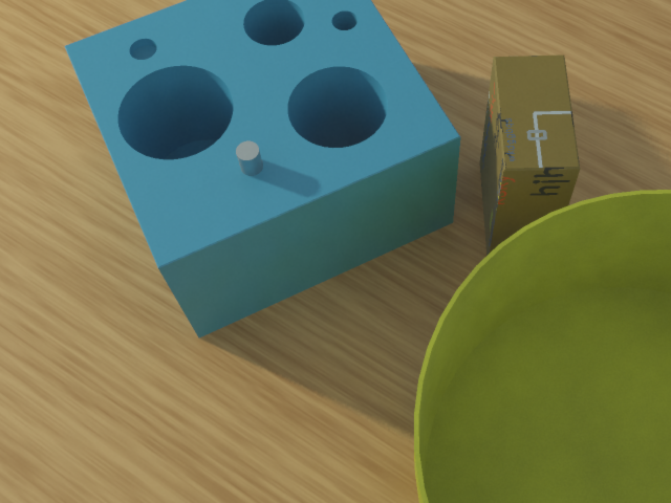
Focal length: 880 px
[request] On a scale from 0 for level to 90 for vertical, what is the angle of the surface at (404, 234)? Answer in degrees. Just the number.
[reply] 90
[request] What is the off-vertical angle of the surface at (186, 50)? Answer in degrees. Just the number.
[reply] 90
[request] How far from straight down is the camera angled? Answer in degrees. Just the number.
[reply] 28
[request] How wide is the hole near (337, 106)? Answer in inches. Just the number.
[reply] 2
